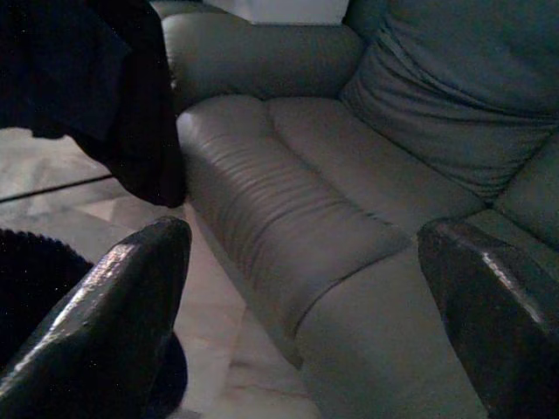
- the point at (509, 293) depth from viewpoint: 6.4 centimeters
- camera distance the point at (287, 19) minus the point at (111, 134): 28.3 centimeters
- lens-to-point at (420, 407) distance: 39.0 centimeters
- depth reading for the point at (287, 277): 52.4 centimeters
- the point at (111, 134) / the point at (359, 341) distance: 51.3 centimeters
